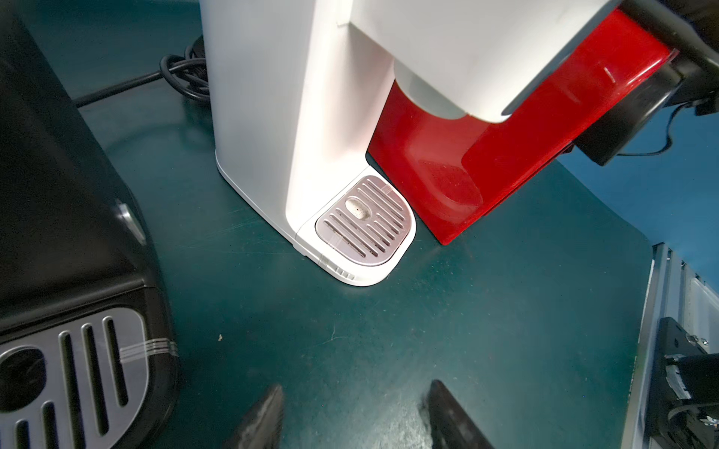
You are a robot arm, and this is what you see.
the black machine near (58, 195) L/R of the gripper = left
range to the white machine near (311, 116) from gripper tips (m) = 0.122
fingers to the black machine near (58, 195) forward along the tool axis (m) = 0.038
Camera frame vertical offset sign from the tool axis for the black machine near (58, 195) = up
